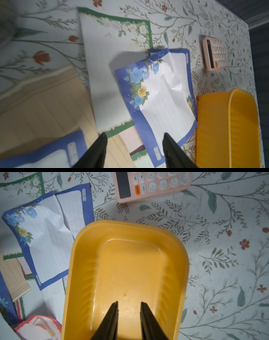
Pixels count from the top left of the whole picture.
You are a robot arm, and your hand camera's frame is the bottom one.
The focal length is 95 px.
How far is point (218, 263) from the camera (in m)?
0.176
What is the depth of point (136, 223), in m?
0.191
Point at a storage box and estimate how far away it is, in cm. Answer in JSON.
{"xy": [126, 264], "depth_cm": 18.8}
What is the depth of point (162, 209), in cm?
18.5
